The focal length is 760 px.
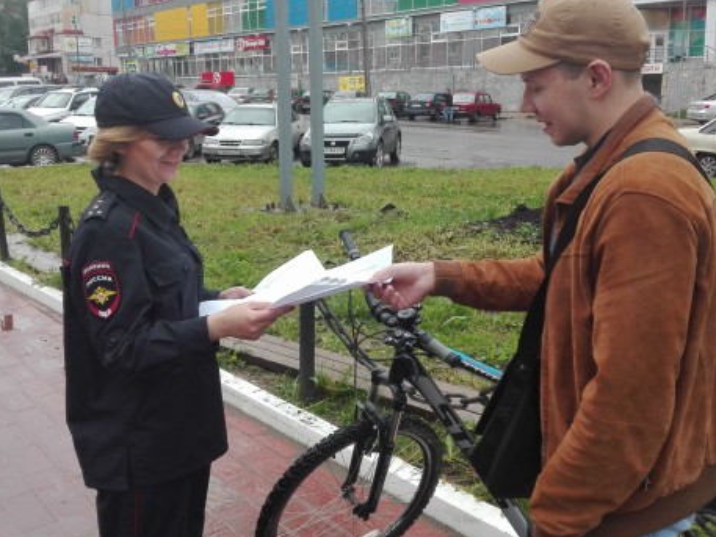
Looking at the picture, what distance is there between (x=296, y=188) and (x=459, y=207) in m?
4.04

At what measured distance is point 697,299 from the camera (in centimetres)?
150

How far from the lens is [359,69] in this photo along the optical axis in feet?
177

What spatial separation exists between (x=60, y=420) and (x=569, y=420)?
3.81m

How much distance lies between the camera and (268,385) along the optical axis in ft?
16.3

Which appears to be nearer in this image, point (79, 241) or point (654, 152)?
point (654, 152)

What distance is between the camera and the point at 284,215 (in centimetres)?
1035

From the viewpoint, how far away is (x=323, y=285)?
2.15m

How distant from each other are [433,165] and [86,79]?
55438mm

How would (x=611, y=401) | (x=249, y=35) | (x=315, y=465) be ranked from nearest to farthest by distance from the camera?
(x=611, y=401) → (x=315, y=465) → (x=249, y=35)

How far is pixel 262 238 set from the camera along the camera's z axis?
29.2ft

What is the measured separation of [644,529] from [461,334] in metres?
3.77

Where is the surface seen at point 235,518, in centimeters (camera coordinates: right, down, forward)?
(-56, 116, 358)

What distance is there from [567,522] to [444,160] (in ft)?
61.9

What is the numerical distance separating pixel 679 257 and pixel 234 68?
65.3 meters

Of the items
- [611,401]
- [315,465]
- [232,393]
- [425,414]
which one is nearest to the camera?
[611,401]

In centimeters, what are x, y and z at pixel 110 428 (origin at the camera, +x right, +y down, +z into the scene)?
(-71, 46, 222)

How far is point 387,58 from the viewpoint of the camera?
5218cm

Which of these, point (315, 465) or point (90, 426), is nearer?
point (90, 426)

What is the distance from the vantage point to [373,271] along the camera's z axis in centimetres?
235

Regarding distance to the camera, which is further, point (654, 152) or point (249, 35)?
point (249, 35)

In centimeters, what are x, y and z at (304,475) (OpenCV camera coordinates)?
(-20, 78, 290)

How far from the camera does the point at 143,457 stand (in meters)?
2.21
